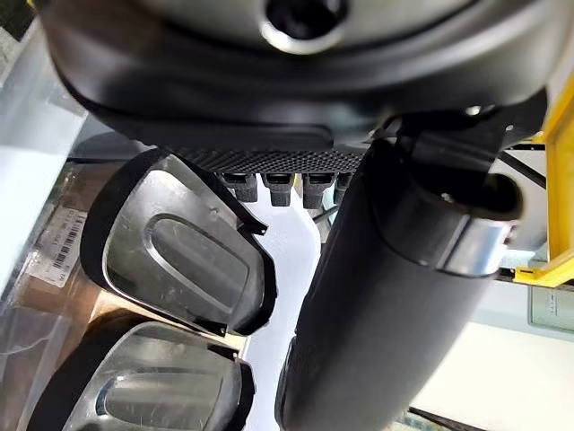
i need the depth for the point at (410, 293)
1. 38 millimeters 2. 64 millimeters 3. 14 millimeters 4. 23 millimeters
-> 2.
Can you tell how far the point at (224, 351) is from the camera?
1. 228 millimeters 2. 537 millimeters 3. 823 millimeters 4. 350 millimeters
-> 4.
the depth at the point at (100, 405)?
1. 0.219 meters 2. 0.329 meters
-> 1.
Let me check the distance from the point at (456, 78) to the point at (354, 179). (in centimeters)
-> 2.9 centimeters
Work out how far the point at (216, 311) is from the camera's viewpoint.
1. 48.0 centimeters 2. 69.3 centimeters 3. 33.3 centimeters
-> 3.
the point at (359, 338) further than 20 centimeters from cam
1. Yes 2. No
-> 2.
